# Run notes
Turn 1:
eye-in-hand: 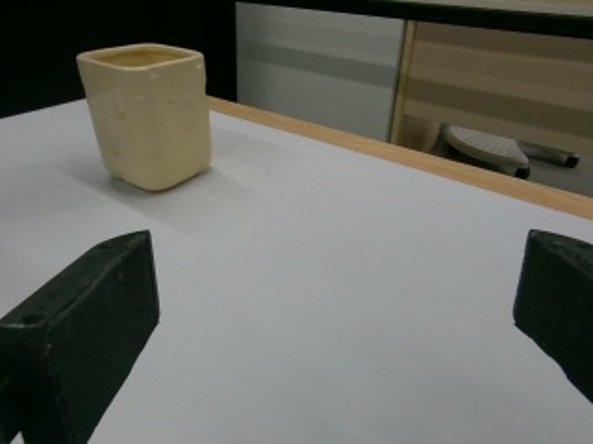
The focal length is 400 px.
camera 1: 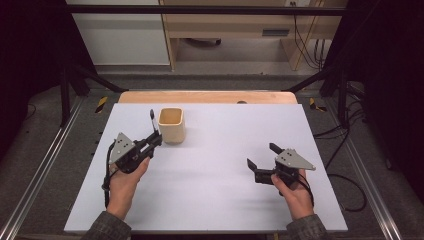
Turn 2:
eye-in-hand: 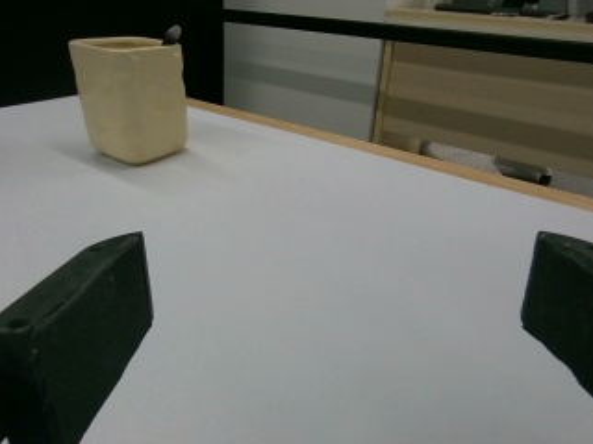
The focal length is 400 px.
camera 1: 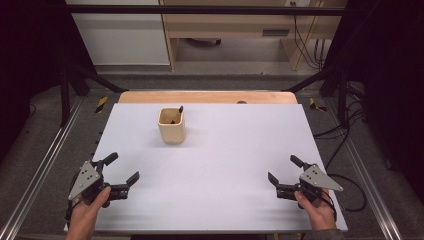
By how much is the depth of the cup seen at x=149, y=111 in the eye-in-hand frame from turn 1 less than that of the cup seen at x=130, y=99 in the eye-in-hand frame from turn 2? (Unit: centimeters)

5.1 cm.

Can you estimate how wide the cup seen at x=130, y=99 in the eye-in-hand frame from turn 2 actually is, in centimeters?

~10.0 cm.

